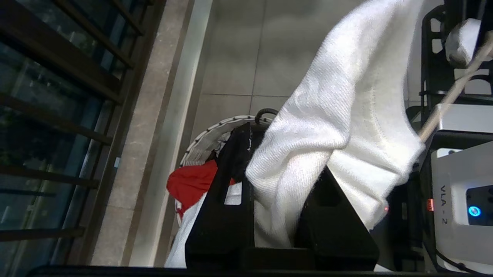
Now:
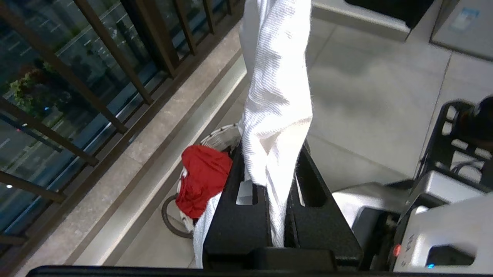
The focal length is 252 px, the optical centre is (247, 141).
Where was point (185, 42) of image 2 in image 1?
[116, 59]
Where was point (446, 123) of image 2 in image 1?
[434, 40]
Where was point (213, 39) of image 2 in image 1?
[145, 39]
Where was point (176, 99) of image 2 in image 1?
[136, 124]
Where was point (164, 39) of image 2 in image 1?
[89, 70]
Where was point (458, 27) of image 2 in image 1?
out of view
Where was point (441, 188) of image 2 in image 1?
[455, 119]
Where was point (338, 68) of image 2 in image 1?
[291, 13]
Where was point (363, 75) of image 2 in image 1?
[319, 10]
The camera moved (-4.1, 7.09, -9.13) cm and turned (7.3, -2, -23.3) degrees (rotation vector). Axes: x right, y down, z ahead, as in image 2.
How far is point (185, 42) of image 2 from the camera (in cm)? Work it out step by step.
Match in image 1: (116, 59)
Lens distortion: small
With the camera's turn undone = (116, 59) rotated by (-7.3, 2, 23.3) degrees = (166, 53)
Shift in x = 166 - 185 = -19 px
Pixels from centre = 166 - 247 = -81 px
Depth = (focal length * move right - pixels from centre * move ahead) / shift = (252 * (-4.1) - (-81) * (-9.13)) / (-19) = (-1033.2 - 739.53) / (-19) = -1772.73 / (-19) = 93.3 cm
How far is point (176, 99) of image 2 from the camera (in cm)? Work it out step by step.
Match in image 1: (136, 124)
Lens distortion: small
With the camera's turn undone = (136, 124) rotated by (-7.3, 2, 23.3) degrees = (156, 116)
Shift in x = 156 - 176 = -20 px
Pixels from centre = 156 - 247 = -91 px
Depth = (focal length * move right - pixels from centre * move ahead) / shift = (252 * (-4.1) - (-91) * (-9.13)) / (-20) = (-1033.2 - 830.83) / (-20) = -1864.03 / (-20) = 93.2 cm
